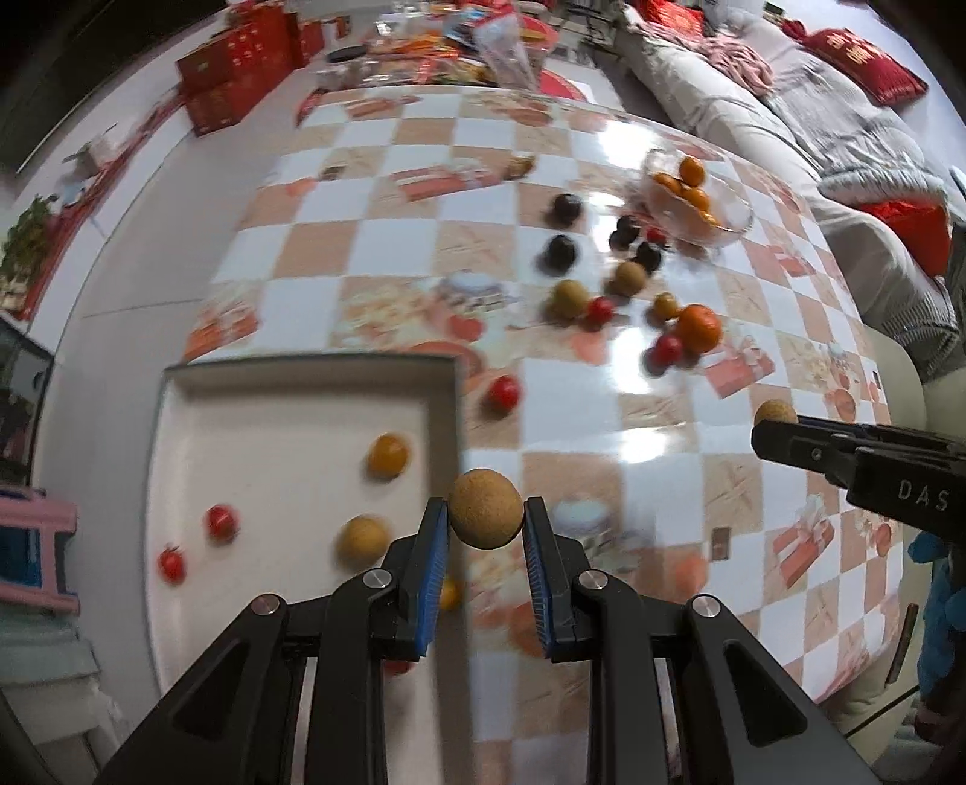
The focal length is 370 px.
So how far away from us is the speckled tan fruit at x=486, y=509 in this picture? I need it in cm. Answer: 10.8
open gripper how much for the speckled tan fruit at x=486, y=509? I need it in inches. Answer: 0.9
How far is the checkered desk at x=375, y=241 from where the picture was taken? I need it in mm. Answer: 268
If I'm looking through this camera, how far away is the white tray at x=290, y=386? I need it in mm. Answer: 222
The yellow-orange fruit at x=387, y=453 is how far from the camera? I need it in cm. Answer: 19.7
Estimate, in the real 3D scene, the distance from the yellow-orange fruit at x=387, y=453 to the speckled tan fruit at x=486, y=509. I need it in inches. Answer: 4.1
